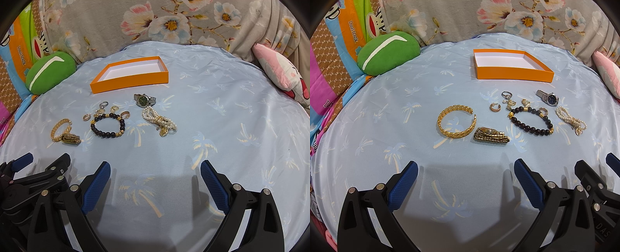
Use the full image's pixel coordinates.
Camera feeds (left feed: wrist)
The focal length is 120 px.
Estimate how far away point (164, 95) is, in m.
0.246
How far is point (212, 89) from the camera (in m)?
0.256
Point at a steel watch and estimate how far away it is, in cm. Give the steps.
Position in the image: (144, 100)
Edges: (135, 101), (156, 101)
Size in the image = 156 - 135 = 21 px
True size ≈ 4.0 cm
Distance from the camera = focal length · true size / size in the image = 120 · 4.0 / 21 = 22.9 cm
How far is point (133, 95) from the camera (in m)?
0.239
